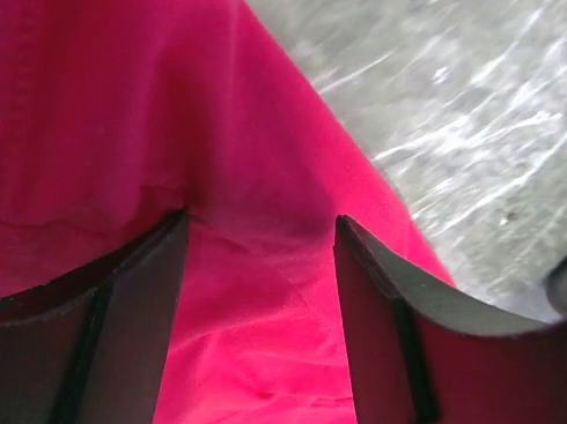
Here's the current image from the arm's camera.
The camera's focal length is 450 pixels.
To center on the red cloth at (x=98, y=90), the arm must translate left.
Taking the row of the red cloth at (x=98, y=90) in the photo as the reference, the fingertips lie below it.
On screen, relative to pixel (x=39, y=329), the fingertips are higher.
